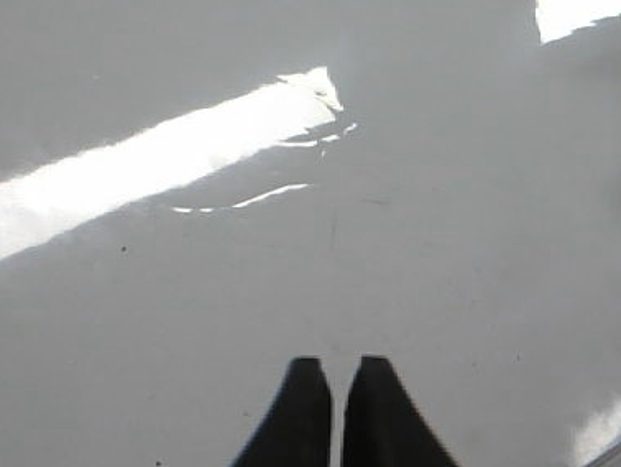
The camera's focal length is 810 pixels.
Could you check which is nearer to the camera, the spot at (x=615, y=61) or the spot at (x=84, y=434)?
the spot at (x=84, y=434)
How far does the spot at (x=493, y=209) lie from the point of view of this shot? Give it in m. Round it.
roughly 0.35 metres
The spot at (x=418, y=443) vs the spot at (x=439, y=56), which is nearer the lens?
the spot at (x=418, y=443)
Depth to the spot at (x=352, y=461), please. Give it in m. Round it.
roughly 0.10 metres
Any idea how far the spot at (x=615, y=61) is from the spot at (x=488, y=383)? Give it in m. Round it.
roughly 0.19 metres
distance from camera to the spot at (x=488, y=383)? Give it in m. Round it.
roughly 0.32 metres
